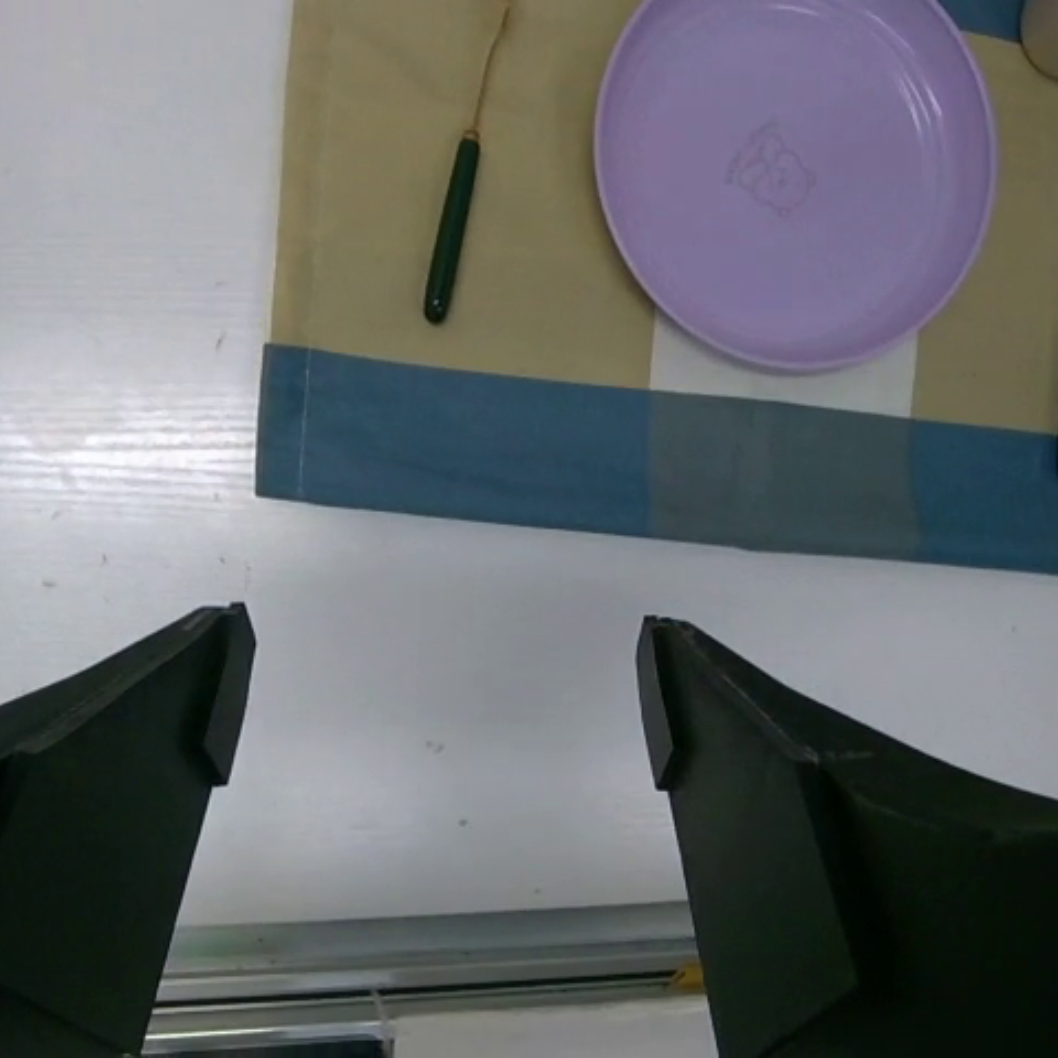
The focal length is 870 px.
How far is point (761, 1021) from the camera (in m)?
0.094
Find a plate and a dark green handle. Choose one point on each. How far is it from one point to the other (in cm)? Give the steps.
Plate: at (799, 148), depth ≈ 41.9 cm
Dark green handle: at (466, 164), depth ≈ 39.2 cm
Gap in the image plane ≈ 16.3 cm
Depth gap = 41.9 − 39.2 = 2.7 cm
Total distance = √(gap in the image plane² + depth gap²) = √(16.3² + 2.7²) = 16.5 cm
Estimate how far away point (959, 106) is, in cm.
41.5
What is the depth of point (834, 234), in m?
0.423
